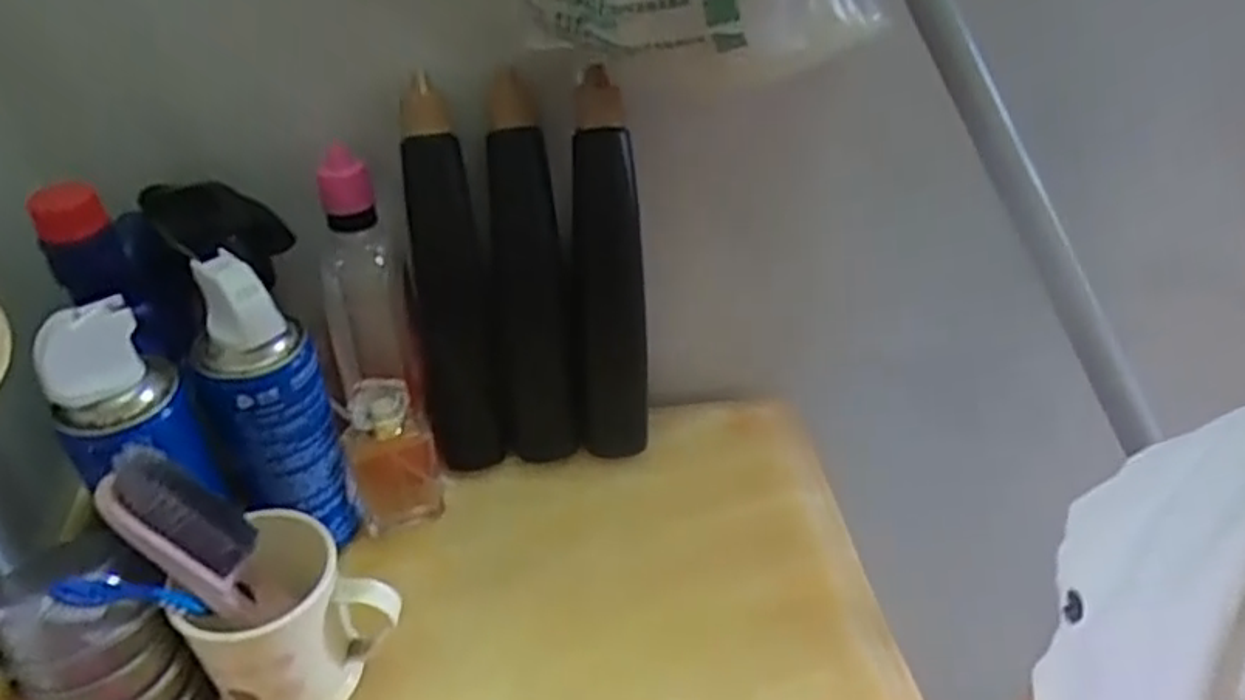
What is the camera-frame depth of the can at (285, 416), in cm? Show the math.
Opposite edges: (224, 249), (300, 511)
Real size across the view ≈ 16.1 cm
Apparent size = √((300 − 224)² + (511 − 249)²) = 273 px
Focal length ≈ 930 px
Depth = focal length × real size ÷ apparent size = 930 × 16.1 ÷ 273 = 54.8 cm
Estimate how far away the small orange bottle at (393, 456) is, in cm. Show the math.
Opposite edges: (369, 378), (409, 522)
Real size across the view ≈ 9.7 cm
Apparent size = √((409 − 369)² + (522 − 378)²) = 149 px
Depth = focal length × real size ÷ apparent size = 930 × 9.7 ÷ 149 = 60.5 cm
